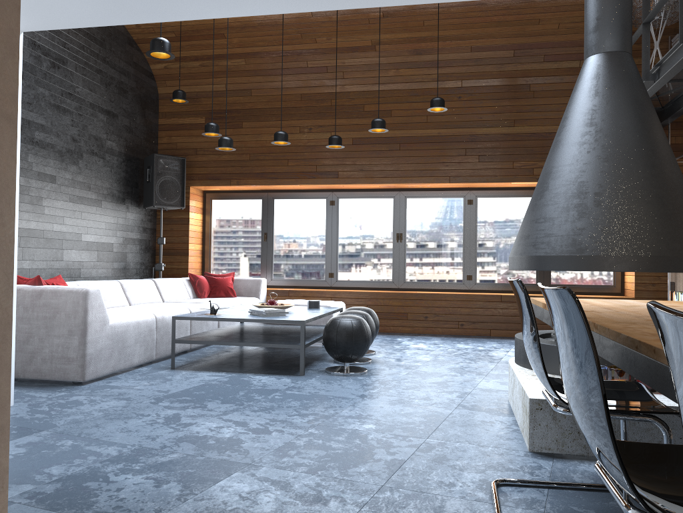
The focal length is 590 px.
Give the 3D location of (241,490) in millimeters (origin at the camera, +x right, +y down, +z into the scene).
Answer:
(-379, 893, 2247)

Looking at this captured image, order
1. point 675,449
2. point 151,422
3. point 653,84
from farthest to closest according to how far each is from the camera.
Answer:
1. point 653,84
2. point 151,422
3. point 675,449

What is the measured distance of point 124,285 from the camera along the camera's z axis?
595cm

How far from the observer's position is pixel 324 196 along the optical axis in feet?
27.7

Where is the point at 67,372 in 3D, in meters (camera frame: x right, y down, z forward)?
(-1.92, 0.82, 4.14)

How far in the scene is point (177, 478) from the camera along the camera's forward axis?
236cm

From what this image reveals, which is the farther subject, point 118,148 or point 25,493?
point 118,148

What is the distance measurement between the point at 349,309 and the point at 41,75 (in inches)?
156

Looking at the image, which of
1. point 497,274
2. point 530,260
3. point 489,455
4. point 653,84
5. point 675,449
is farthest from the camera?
point 497,274

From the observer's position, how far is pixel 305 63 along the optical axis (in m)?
7.84

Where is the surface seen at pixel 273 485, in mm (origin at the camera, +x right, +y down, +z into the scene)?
(-266, 895, 2300)

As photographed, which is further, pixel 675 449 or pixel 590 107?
pixel 590 107

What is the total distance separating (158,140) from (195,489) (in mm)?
7006

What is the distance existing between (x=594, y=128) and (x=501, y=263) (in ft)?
15.0

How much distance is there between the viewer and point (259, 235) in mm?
8631

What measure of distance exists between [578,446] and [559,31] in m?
5.76

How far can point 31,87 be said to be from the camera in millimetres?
5933

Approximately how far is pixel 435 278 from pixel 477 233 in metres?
0.83

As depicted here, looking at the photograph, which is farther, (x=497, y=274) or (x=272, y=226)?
(x=272, y=226)

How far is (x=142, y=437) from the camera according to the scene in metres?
2.92

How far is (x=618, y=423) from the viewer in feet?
8.90

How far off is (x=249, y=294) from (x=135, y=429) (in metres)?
4.78

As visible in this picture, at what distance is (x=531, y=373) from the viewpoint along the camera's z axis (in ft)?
11.4
